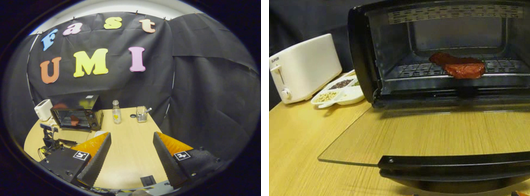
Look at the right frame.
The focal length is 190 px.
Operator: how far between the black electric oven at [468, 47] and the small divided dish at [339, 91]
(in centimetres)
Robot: 31.7
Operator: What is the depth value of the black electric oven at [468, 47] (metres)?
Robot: 0.412
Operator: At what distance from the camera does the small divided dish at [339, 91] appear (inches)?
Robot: 16.5
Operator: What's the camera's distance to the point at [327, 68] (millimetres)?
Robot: 531
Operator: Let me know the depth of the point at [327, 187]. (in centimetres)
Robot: 18.0
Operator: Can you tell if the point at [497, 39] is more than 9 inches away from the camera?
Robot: Yes
